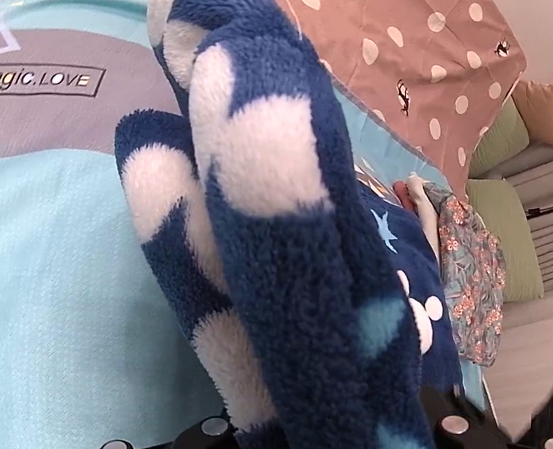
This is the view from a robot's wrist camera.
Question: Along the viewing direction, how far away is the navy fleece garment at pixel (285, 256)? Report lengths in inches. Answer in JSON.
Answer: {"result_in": 2.4}

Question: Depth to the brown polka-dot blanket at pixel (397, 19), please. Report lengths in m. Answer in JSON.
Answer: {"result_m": 0.730}

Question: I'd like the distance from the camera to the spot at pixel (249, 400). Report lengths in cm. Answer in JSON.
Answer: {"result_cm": 6.6}

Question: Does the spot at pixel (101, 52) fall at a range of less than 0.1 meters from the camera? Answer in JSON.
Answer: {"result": false}

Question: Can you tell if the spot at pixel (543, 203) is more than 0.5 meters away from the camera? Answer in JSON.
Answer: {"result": true}

